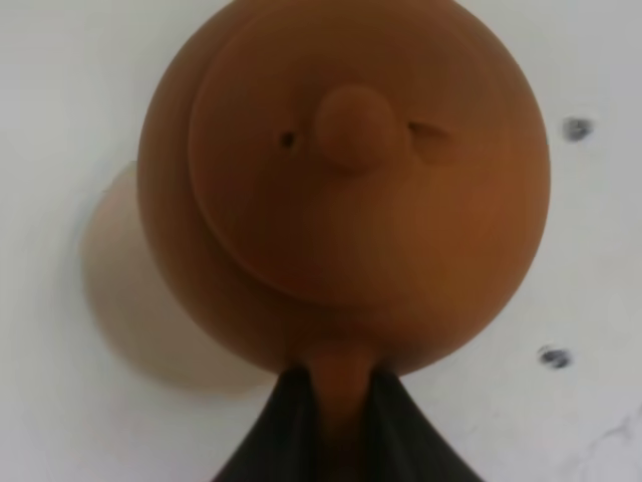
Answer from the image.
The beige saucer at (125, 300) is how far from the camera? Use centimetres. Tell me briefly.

Along the camera's viewing axis, the beige saucer at (125, 300) is 22.2 centimeters out.

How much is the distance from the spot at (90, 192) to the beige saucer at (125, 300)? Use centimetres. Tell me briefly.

Straight-line distance, the spot at (90, 192) to the beige saucer at (125, 300): 4.6 centimeters.

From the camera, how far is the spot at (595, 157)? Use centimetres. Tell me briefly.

From the lens, the spot at (595, 157) is about 20.1 centimeters away.

